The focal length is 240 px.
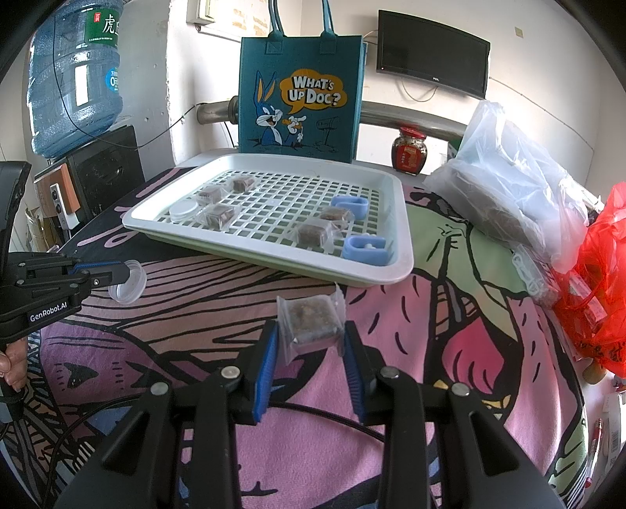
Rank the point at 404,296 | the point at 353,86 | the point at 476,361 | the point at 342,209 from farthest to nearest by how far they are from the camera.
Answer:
the point at 353,86, the point at 342,209, the point at 404,296, the point at 476,361

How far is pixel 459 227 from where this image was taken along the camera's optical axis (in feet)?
0.960

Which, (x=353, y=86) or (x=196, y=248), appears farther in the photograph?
(x=353, y=86)

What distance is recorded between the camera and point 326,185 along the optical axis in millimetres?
345

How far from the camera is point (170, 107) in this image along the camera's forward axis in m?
0.406

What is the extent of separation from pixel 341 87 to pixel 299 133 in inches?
5.26

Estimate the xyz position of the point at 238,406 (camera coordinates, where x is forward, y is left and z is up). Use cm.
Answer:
(6.5, 2.3, -4.5)

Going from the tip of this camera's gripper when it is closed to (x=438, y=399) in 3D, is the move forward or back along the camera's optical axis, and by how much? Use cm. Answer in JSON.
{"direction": "back", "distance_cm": 6.5}

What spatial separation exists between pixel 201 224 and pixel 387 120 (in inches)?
18.65

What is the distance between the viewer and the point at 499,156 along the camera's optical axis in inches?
9.51

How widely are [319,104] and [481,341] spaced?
472 millimetres

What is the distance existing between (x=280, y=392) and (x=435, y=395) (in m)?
0.095

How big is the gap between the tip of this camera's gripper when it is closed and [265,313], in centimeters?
5.9

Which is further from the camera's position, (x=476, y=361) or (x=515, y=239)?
(x=515, y=239)

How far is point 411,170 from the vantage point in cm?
46.9

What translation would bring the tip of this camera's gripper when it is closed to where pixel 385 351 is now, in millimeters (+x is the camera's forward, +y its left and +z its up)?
(26, -52, -25)

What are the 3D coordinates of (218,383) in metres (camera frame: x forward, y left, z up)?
(0.069, 0.030, -0.039)

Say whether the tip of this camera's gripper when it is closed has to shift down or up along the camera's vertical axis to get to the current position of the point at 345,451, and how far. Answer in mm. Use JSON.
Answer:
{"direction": "down", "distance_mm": 67}

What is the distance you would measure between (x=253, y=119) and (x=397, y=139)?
317 millimetres

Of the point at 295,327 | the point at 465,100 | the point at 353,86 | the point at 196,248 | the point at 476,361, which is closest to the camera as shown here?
the point at 295,327

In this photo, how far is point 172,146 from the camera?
465 millimetres

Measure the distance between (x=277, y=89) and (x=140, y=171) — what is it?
387 mm

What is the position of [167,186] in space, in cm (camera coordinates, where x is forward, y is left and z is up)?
(27.8, 19.7, 10.7)

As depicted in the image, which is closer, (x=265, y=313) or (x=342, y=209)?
(x=265, y=313)

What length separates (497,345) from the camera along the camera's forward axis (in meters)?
0.151

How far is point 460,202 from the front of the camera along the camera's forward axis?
320 millimetres

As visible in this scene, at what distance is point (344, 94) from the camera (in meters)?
0.374
